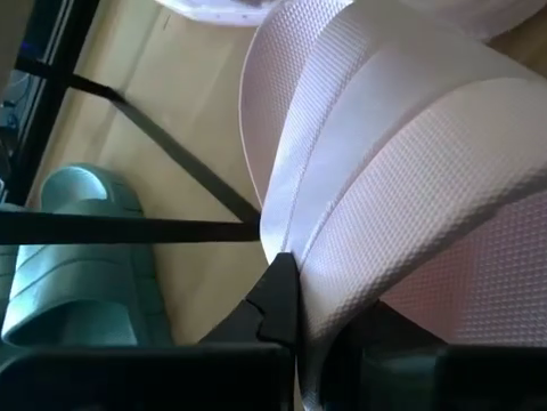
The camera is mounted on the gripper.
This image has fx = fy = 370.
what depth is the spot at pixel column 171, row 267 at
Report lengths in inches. 9.8 inches.
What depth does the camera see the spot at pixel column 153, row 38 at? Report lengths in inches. 11.1 inches.
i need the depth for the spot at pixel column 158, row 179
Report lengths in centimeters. 26.4 centimeters.
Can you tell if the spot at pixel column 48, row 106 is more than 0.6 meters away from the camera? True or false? False.
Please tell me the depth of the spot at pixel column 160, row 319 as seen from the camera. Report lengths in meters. 0.241 meters.
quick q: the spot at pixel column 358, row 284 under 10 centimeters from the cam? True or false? True.
